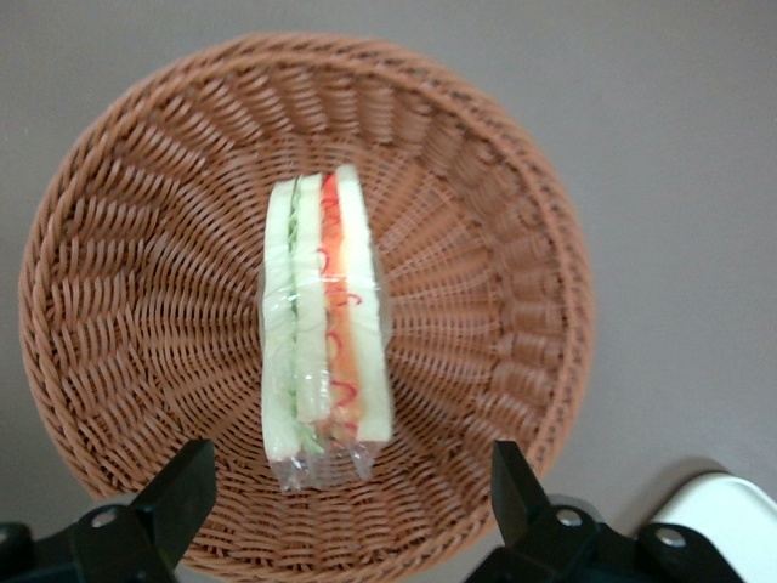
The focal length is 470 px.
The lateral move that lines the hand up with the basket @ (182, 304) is 11.1cm left.
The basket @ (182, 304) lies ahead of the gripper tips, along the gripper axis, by 12.1cm.
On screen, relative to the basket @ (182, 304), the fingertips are lower.
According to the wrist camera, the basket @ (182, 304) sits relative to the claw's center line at 2.9cm up.
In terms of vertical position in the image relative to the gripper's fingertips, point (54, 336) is further up.
